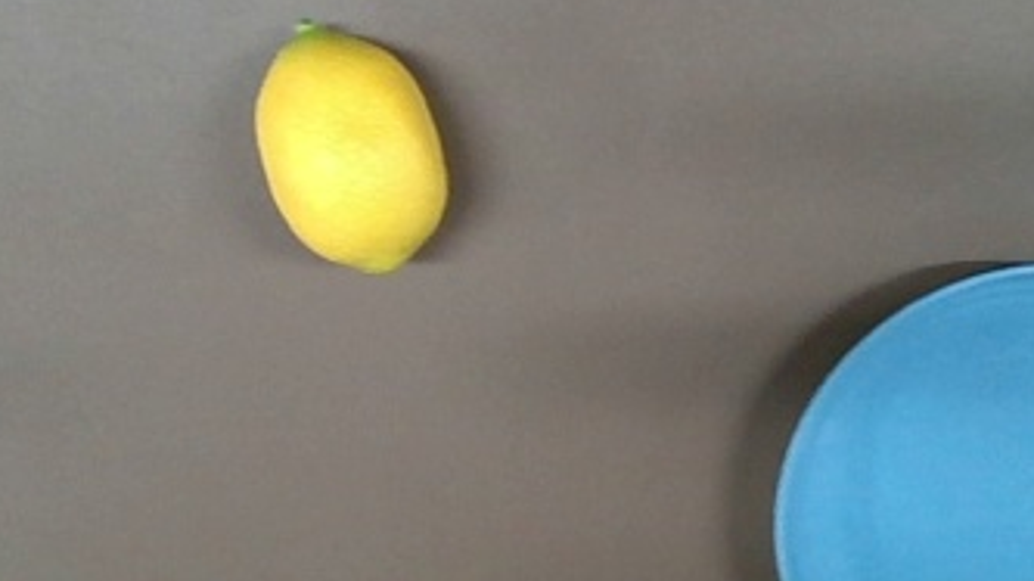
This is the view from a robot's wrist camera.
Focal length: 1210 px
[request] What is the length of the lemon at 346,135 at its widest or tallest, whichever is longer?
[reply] roughly 3.7 in
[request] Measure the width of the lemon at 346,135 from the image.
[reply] roughly 2.4 in
